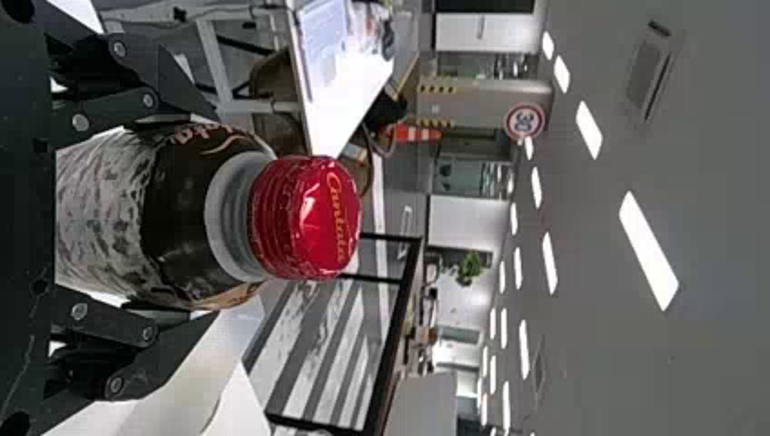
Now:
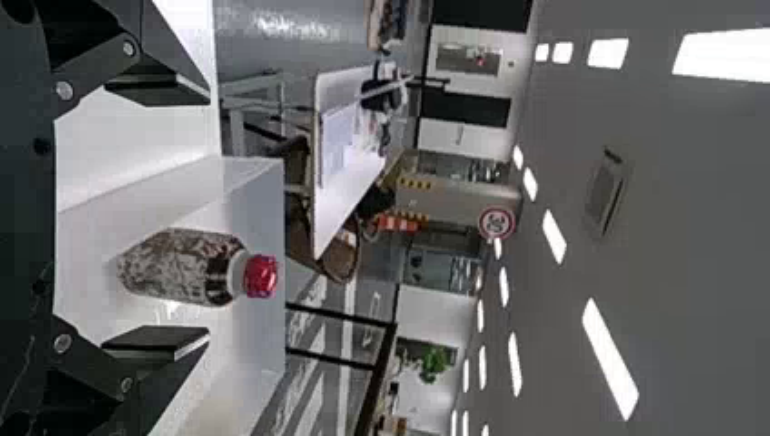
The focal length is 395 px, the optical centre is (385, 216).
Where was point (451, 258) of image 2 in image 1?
[481, 164]
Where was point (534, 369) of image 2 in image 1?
[570, 268]
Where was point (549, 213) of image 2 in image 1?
[583, 104]
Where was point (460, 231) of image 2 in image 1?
[488, 135]
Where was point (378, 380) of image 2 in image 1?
[405, 295]
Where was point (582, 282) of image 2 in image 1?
[619, 174]
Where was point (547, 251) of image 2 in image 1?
[581, 145]
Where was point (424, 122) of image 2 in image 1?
[440, 18]
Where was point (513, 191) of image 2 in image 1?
[542, 85]
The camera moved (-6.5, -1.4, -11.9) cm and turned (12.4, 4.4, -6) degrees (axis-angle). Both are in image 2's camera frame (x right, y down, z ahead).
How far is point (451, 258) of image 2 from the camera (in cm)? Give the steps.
Match in image 1: (481, 164)
Lens distortion: small
With the camera's turn undone = (481, 164) rotated by (-12.4, -4.4, 6) degrees = (450, 258)
Disparity in x = 450 - 451 = -1 px, too small to triangulate
Depth ~ 1214.7 cm
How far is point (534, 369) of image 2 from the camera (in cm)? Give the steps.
Match in image 1: (570, 268)
Lens distortion: small
With the camera's turn undone = (570, 268) rotated by (-12.4, -4.4, 6) degrees = (533, 374)
Disparity in y = 374 - 369 = 5 px, too small to triangulate
Depth ~ 555.4 cm
